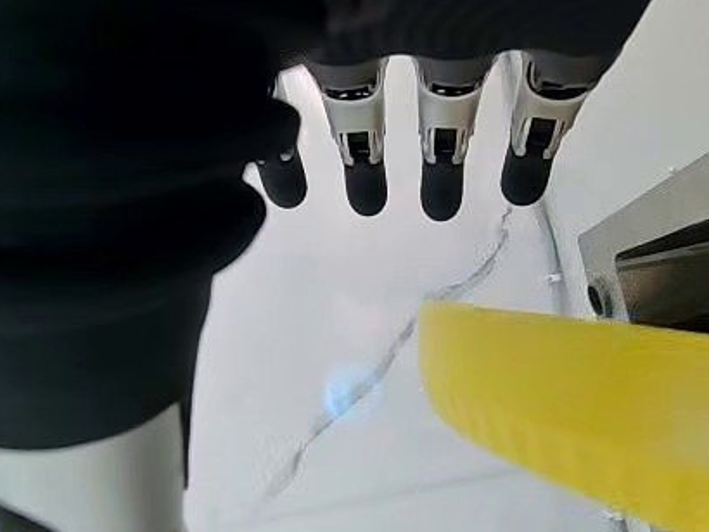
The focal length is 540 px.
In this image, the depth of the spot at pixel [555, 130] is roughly 5.9 inches.
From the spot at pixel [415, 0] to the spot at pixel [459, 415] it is 3.9 inches.
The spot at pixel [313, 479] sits 19.9 inches from the camera.
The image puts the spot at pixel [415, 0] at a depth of 2.9 inches.
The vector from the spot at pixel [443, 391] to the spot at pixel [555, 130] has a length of 3.1 inches.
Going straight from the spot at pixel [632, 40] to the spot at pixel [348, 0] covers 13.4 inches.
